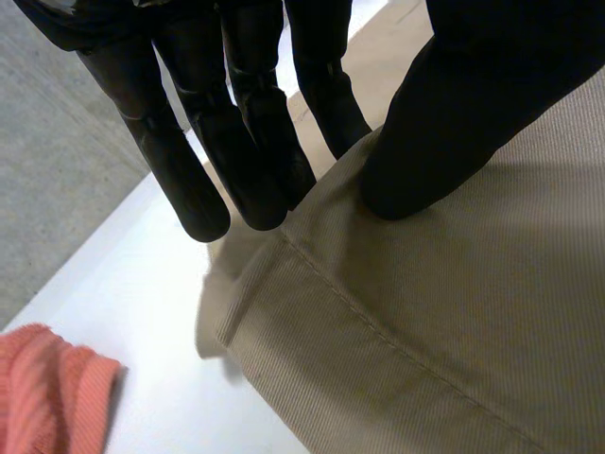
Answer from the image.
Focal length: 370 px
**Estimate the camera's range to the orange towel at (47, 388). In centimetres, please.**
18.8 centimetres

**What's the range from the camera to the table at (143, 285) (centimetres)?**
28.2 centimetres

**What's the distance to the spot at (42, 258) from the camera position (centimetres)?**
51.2 centimetres

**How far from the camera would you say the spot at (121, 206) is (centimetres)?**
54.4 centimetres

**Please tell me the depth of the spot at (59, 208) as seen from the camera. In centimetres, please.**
51.8 centimetres

